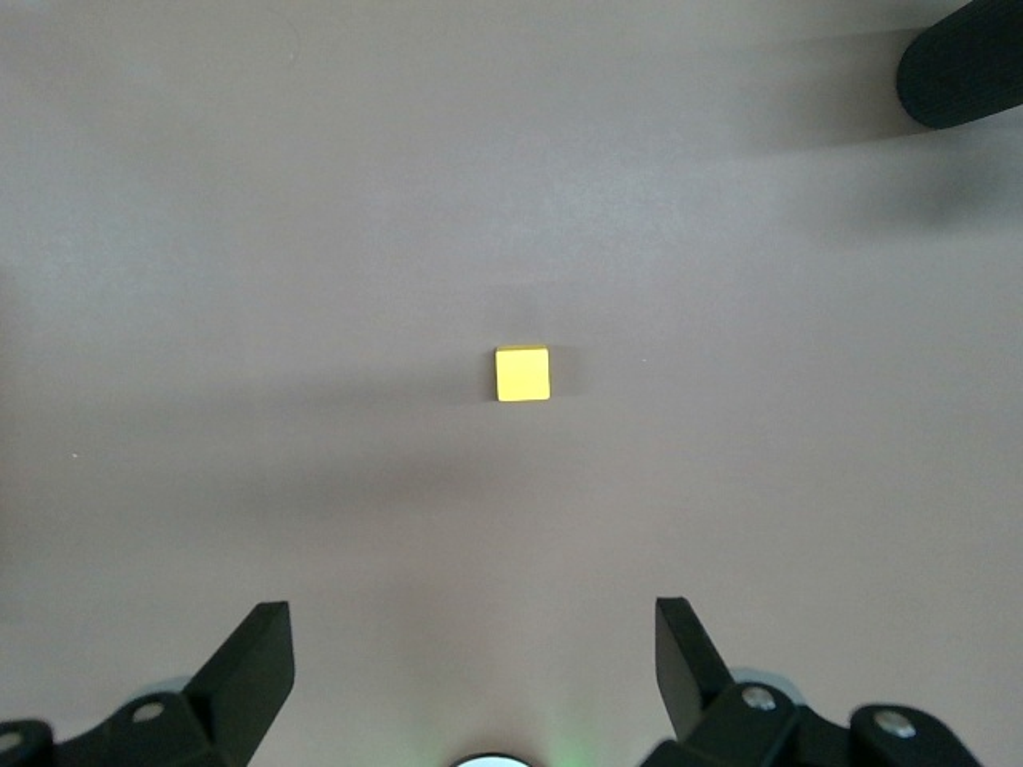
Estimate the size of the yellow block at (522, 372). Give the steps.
Physical size: about 5.3 cm
Edge pixels: (522, 345), (522, 400)
Size in the image = 400 - 345 = 55 px
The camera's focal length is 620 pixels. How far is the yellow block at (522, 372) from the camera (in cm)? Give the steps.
Distance from the camera = focal length * physical size / size in the image = 620 * 5.3 / 55 = 59.7 cm
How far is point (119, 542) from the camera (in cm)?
68.9
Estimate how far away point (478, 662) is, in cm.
71.3
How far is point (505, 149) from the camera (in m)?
0.615
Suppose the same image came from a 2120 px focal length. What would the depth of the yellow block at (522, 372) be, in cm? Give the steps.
Distance from the camera = focal length * physical size / size in the image = 2120 * 5.3 / 55 = 204.3 cm
